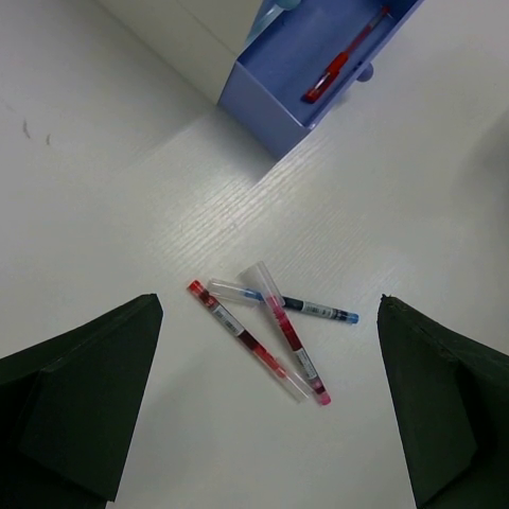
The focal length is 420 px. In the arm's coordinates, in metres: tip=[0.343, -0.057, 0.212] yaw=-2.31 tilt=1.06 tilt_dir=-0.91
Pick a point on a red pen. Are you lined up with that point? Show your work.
Red pen: at (339, 67)
Spot straight below the gripper: (204, 317)
Gap right in the image ≈ 0.126 m
Gap up in the image ≈ 0.243 m
Image right, in the arm's axes = (cos(yaw), sin(yaw)) = (cos(-2.31), sin(-2.31)) = (-0.674, -0.739)
Image up, in the arm's axes = (-sin(yaw), cos(yaw)) = (0.739, -0.674)
Move = gap right * image right + gap up * image up = 0.126 * (-0.674, -0.739) + 0.243 * (0.739, -0.674) = (0.095, -0.257) m
Goal = tip + move = (0.343, -0.057) + (0.095, -0.257) = (0.438, -0.314) m
Distance to move = sqrt(0.095^2 + (-0.257)^2) = 0.274 m
Lined up (within 0.02 m)? 0.274 >= 0.02, so no
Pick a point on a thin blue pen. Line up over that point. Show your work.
Thin blue pen: at (306, 309)
Spot straight below the gripper: (204, 317)
Gap right in the image ≈ 0.089 m
Gap up in the image ≈ 0.006 m
Image right, in the arm's axes = (cos(yaw), sin(yaw)) = (cos(-2.31), sin(-2.31)) = (-0.674, -0.739)
Image up, in the arm's axes = (-sin(yaw), cos(yaw)) = (0.739, -0.674)
Move = gap right * image right + gap up * image up = 0.089 * (-0.674, -0.739) + 0.006 * (0.739, -0.674) = (-0.056, -0.070) m
Goal = tip + move = (0.343, -0.057) + (-0.056, -0.070) = (0.287, -0.127) m
Distance to move = sqrt((-0.056)^2 + (-0.070)^2) = 0.090 m
Lined up to begin with (within 0.02 m)? 0.090 >= 0.02, so no
